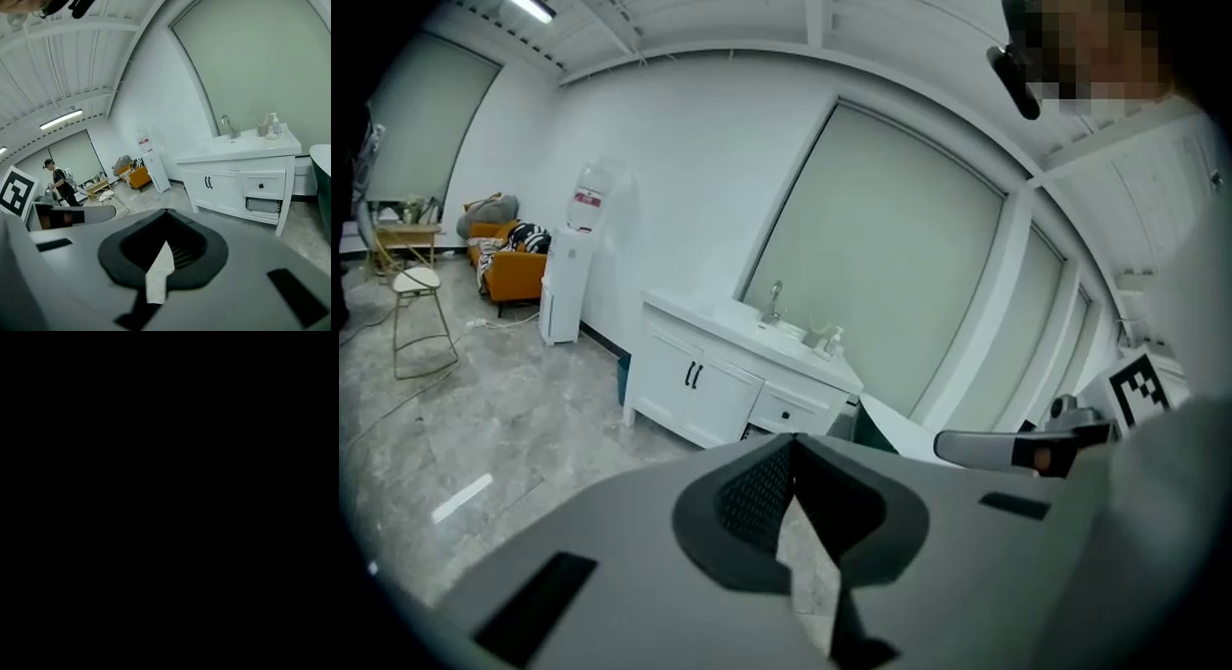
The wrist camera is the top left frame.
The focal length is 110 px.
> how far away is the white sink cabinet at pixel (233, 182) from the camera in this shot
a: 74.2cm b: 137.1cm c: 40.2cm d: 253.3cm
a: 74.2cm
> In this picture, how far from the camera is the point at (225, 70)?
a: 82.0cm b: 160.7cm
a: 82.0cm
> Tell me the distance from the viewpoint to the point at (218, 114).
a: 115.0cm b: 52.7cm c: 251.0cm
a: 115.0cm
